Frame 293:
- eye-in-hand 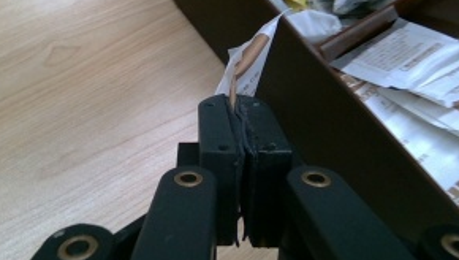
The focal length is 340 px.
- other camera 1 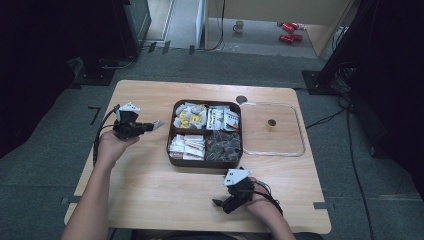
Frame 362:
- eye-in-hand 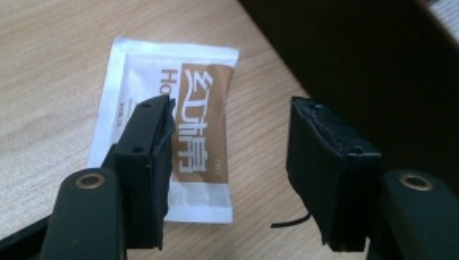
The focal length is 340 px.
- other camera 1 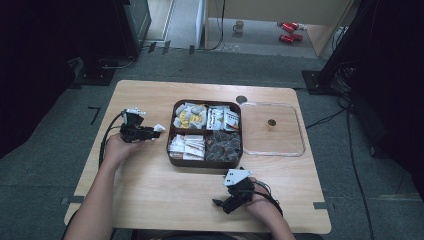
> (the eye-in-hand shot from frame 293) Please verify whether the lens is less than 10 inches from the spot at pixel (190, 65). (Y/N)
Y
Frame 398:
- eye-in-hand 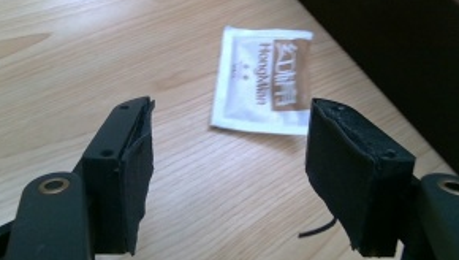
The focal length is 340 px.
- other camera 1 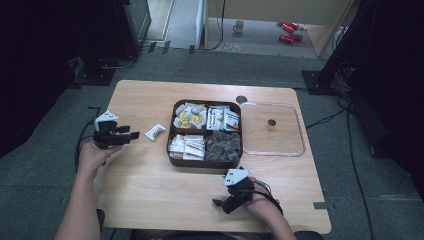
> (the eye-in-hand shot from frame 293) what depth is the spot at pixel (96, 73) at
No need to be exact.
around 7 inches
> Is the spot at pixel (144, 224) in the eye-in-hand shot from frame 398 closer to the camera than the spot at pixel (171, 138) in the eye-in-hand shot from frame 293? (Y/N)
Y
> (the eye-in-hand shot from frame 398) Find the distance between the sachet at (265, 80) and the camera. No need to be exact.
around 7 inches
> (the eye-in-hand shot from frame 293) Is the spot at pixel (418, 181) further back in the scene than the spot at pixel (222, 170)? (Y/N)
Y
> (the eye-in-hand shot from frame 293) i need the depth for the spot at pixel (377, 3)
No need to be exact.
around 8 inches
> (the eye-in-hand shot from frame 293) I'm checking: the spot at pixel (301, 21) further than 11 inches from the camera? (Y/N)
N
